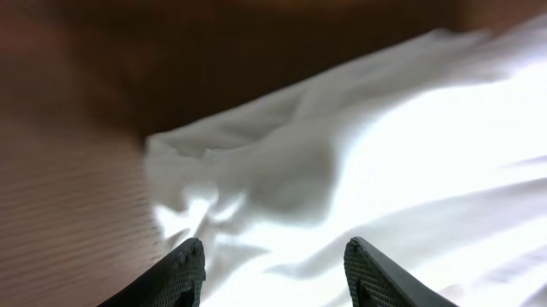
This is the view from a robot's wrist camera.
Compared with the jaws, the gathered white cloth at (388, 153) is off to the right.
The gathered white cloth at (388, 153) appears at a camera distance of 18.5 cm.
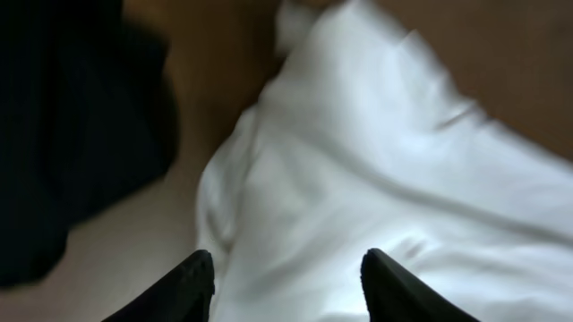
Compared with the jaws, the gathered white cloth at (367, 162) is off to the right.
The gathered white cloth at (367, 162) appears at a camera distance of 27.6 cm.
